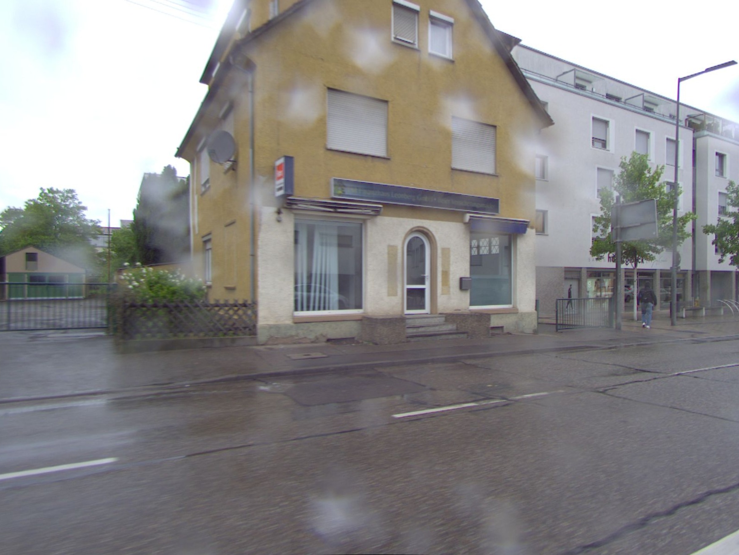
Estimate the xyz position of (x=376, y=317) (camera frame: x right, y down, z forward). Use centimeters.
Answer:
(17, 92, 1085)

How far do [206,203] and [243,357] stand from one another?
22.9ft

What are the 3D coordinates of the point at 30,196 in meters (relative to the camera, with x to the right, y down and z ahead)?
(-47.60, -10.90, 64.83)

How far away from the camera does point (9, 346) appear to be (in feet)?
30.1

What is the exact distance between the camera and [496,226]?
13640mm

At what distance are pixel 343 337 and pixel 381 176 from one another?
13.6 ft

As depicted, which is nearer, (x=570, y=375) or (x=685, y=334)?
(x=570, y=375)

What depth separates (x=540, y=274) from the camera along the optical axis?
26113mm

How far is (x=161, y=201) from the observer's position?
2659cm

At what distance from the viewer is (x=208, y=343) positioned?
32.0 ft

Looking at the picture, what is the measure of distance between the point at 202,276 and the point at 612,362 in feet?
44.3

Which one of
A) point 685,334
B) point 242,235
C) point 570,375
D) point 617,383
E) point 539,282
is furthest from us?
point 539,282

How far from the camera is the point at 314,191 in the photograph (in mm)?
10967

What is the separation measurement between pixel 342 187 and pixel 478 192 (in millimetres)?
4523

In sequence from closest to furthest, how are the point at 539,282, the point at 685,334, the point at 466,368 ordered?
the point at 466,368
the point at 685,334
the point at 539,282

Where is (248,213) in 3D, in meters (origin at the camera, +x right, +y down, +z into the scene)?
(-2.76, -1.40, 10.47)

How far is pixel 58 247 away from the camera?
207ft

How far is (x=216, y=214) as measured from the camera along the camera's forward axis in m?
13.7

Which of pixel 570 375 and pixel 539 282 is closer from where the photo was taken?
pixel 570 375

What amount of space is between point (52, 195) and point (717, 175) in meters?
77.3

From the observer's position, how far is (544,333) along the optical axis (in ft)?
45.6

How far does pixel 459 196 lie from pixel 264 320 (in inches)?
256

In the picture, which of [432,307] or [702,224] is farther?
[702,224]
